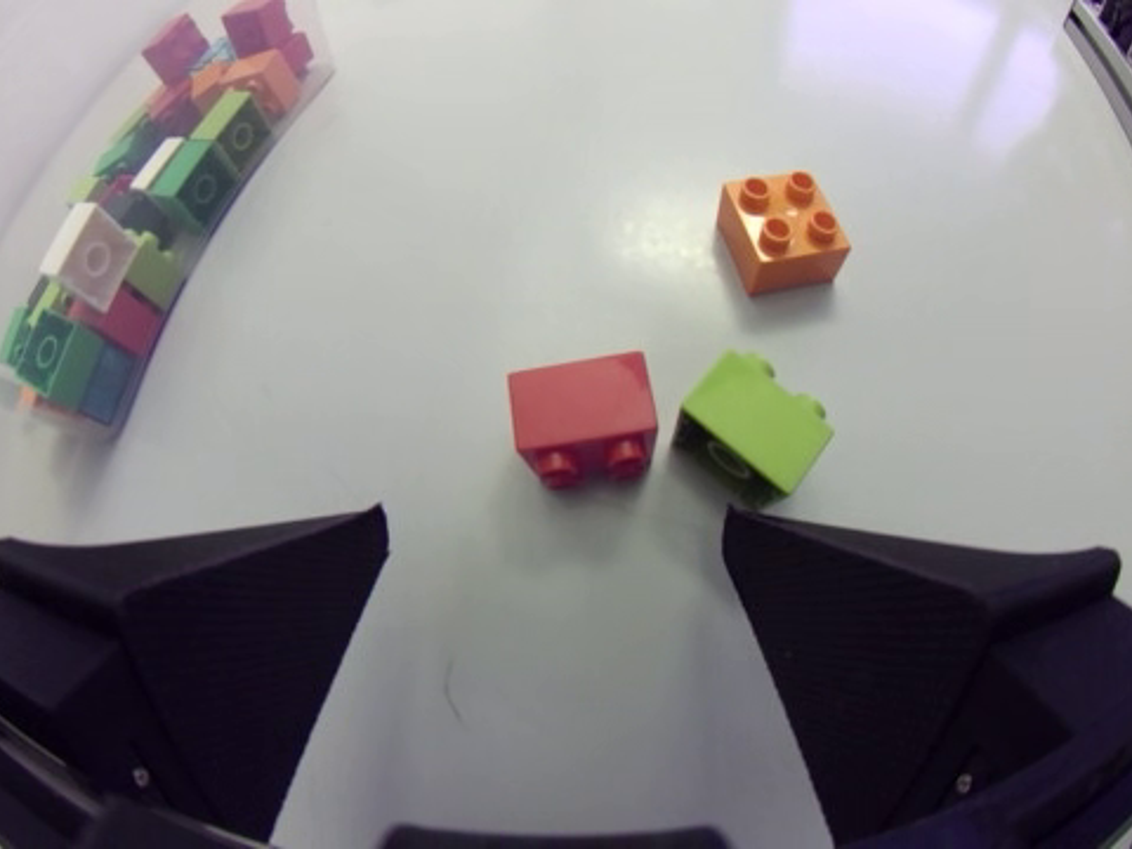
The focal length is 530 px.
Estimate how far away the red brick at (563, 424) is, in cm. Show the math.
True size ≈ 3.2 cm
Edge pixels: (512, 432), (655, 412)
Size in the image = sqrt((655 - 512)^2 + (432 - 412)^2) = 144 px
Distance from the camera = focal length * true size / size in the image = 530 * 3.2 / 144 = 11.8 cm
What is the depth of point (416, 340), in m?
0.166
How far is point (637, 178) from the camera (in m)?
0.179
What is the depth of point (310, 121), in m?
0.223
